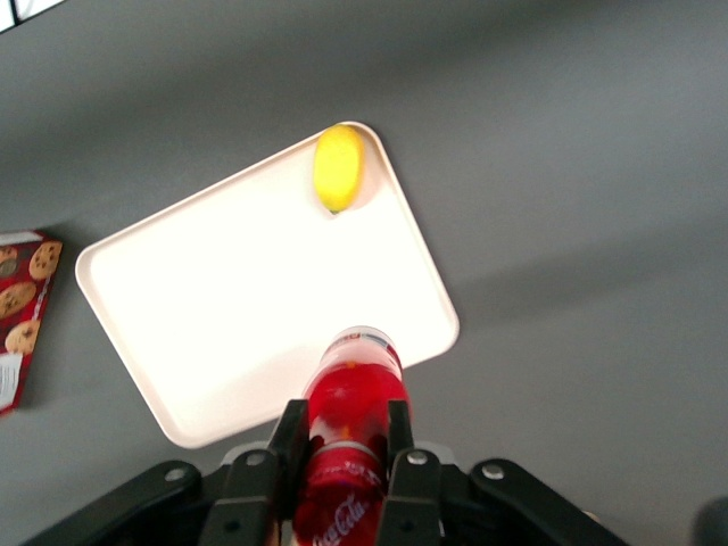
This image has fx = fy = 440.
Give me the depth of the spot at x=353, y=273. 47.1 cm
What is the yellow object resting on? The yellow object is on the pale tray.
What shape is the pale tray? The tray is a rectangle with rounded corners.
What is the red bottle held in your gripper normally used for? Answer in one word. Drinking
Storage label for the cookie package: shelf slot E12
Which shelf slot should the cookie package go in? The cookie package should go in shelf slot E12.
